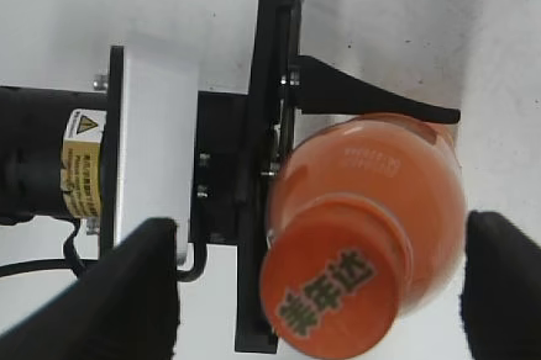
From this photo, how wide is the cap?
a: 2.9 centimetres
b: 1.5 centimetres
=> a
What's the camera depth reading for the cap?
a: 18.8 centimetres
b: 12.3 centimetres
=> b
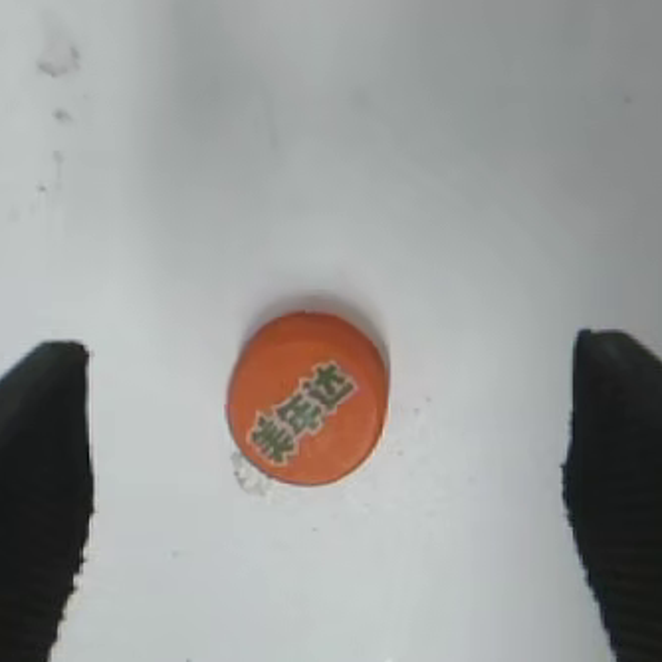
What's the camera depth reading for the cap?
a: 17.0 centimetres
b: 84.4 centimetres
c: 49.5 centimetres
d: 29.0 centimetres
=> a
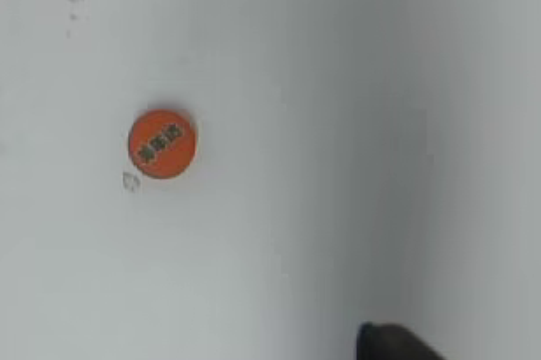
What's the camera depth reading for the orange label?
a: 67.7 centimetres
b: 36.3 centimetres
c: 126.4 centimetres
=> b
